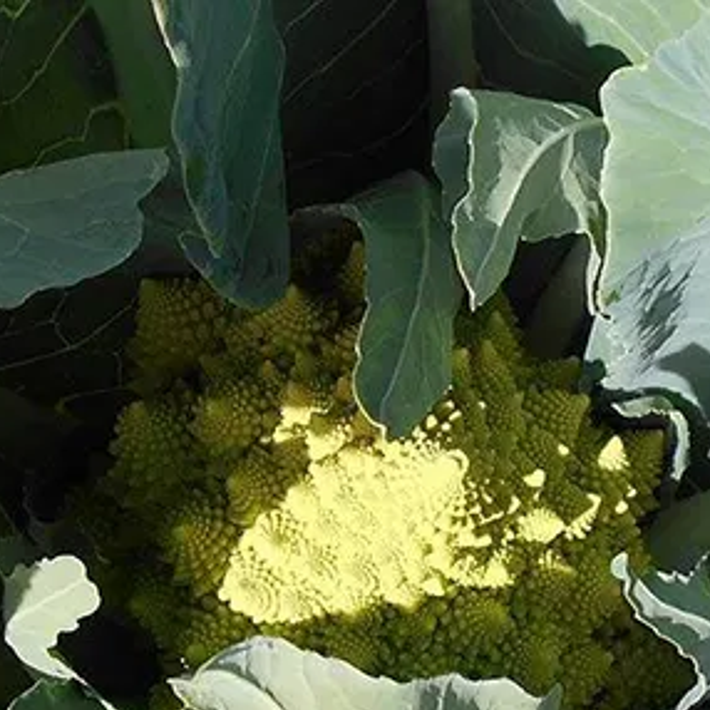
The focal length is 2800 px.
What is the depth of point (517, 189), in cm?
73.1
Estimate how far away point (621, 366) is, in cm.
82.4
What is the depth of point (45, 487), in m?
0.852
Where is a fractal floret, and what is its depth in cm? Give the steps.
Pixel: (378, 502)
Endpoints: (120, 418), (686, 671)
Size in the image = √((686 − 120)² + (671 − 418)²) = 620 px
Actual size ≈ 17.6 cm
Distance = focal length × actual size / size in the image = 2800 × 17.6 / 620 = 79.5 cm
